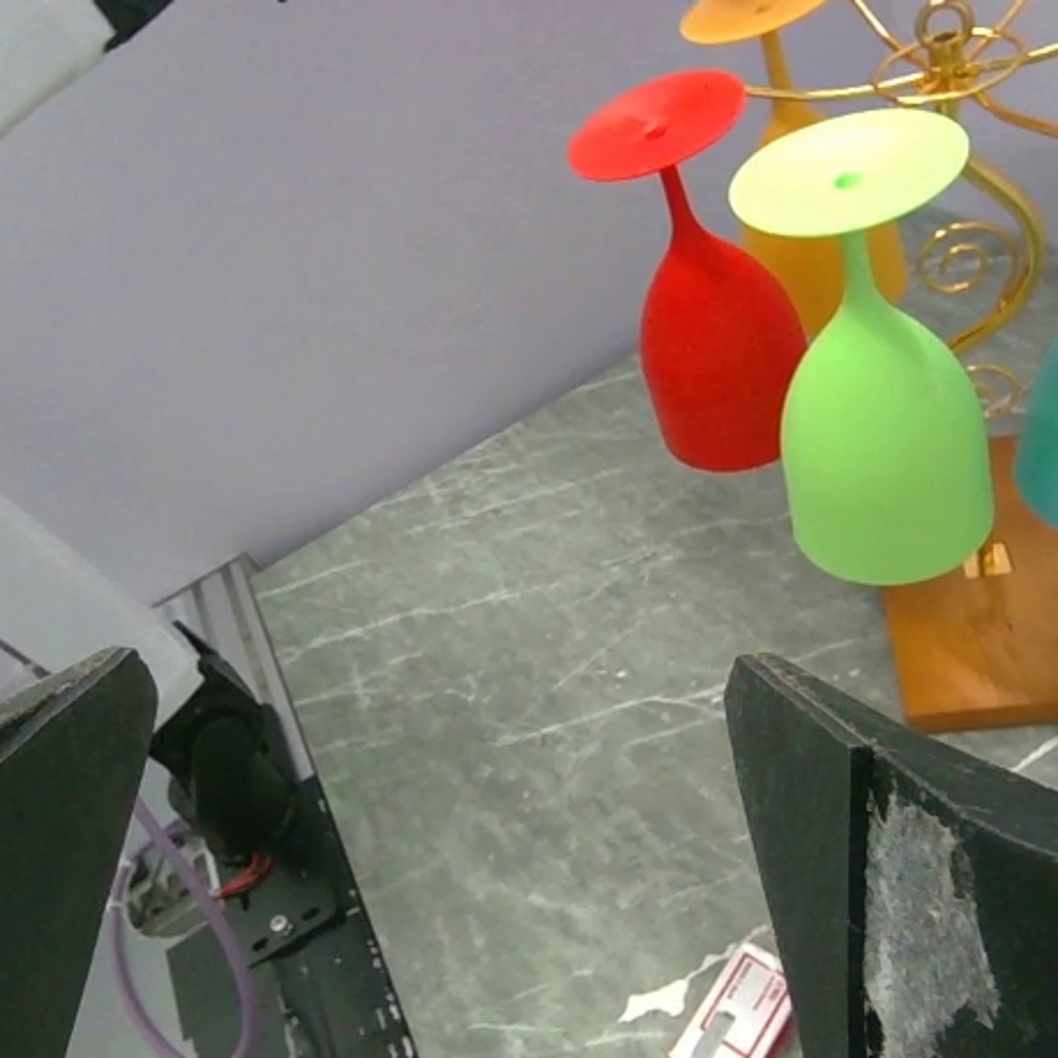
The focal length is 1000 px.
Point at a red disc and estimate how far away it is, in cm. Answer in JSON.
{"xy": [658, 125], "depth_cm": 41.0}
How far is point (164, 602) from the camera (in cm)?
89.0
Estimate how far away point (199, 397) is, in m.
0.805
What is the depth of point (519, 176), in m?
0.805
